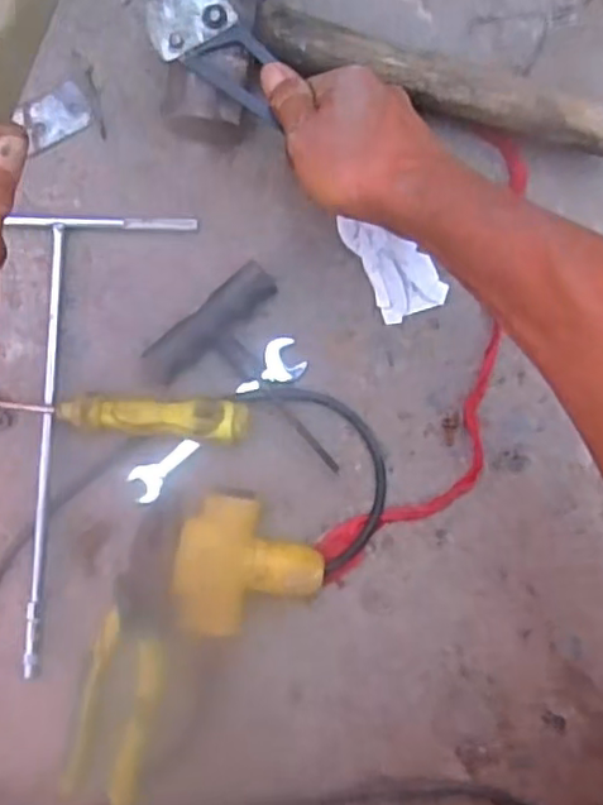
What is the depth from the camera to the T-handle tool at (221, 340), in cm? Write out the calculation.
Edge pixels: (141, 371), (338, 465)
Real size across the line of sight ≈ 13.8 cm
Size in the image = √((338 − 141)² + (465 − 371)²) = 218 px
Focal length ≈ 790 px
Distance from the camera = focal length × real size / size in the image = 790 × 13.8 / 218 = 50.0 cm
